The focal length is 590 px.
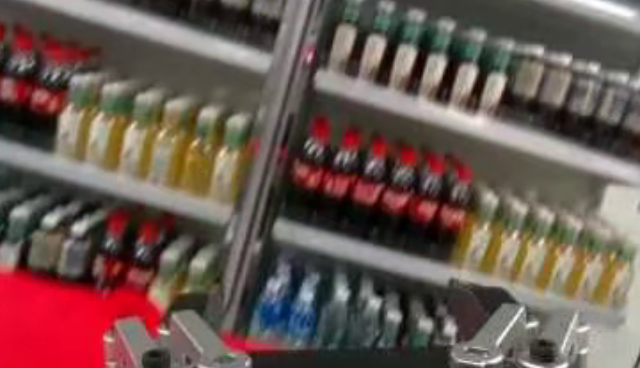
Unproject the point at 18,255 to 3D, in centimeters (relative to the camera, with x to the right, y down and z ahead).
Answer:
(-50.0, 11.9, 100.0)

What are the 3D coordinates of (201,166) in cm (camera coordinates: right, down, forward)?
(-19.8, -2.9, 100.8)

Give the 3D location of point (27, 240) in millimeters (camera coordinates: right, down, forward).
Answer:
(-490, 97, 1010)

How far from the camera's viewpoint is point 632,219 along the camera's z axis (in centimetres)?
138.6

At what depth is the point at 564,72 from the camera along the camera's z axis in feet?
3.40

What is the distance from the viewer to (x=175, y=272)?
101.6 cm

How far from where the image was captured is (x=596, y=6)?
3.358 feet

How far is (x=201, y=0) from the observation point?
3.357 feet

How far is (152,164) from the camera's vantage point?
98.8cm

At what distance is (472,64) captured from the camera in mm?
1014

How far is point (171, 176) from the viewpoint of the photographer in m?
1.00

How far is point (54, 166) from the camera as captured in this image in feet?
3.14
